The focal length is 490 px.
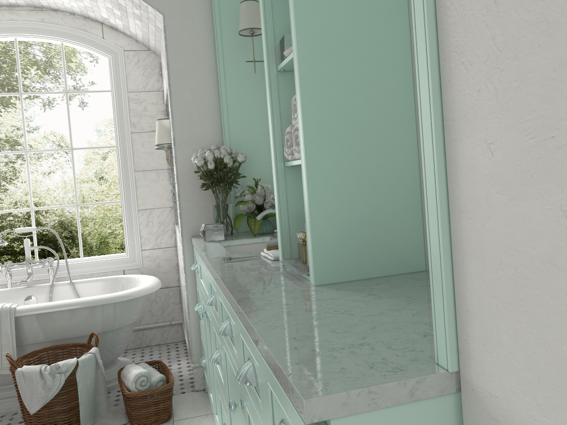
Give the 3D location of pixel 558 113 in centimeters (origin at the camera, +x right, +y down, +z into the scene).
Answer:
(37, -11, 66)

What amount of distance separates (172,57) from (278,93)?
1684mm

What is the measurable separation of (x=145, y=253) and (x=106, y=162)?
5.27 meters

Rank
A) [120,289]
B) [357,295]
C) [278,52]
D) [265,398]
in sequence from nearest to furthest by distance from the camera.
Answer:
[265,398] < [357,295] < [278,52] < [120,289]

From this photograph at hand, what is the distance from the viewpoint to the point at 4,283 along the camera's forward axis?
4.36 metres

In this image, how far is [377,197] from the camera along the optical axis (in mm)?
1777

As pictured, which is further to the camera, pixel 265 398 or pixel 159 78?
pixel 159 78

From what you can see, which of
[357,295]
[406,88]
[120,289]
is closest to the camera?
[357,295]

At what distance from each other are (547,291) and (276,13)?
1.75 meters

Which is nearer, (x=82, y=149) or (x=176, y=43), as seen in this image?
(x=176, y=43)

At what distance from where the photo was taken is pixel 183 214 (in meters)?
3.56

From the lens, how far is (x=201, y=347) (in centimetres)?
354

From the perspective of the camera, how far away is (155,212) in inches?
184

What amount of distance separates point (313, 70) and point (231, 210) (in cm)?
184

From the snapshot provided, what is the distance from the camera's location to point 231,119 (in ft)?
11.8

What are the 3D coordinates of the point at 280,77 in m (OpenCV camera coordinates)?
(-0.01, -0.50, 2.14)

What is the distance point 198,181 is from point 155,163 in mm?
1260

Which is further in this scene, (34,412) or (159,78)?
(159,78)

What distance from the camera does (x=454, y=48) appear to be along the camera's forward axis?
867 mm

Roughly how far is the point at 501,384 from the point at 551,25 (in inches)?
22.4

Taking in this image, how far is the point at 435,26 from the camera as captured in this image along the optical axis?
0.91 metres

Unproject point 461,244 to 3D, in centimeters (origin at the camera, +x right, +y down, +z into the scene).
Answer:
(32, 10, 89)

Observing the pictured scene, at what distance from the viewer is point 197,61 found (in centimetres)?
358
